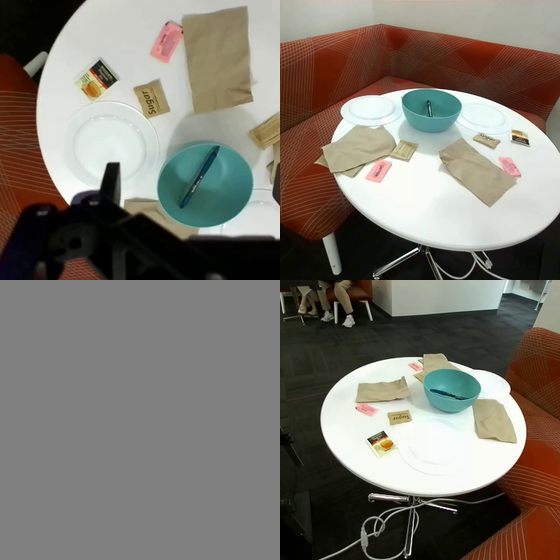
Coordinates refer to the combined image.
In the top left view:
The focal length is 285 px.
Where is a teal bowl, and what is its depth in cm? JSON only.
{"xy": [229, 194], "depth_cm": 54.3}
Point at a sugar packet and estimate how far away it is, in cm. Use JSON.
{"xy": [151, 99], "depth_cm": 51.1}
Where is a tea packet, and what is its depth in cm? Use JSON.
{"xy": [96, 79], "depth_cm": 50.1}
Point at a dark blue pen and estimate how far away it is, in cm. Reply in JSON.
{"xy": [199, 176], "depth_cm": 53.6}
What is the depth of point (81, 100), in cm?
51.9
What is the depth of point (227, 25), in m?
0.464
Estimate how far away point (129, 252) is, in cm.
9.0
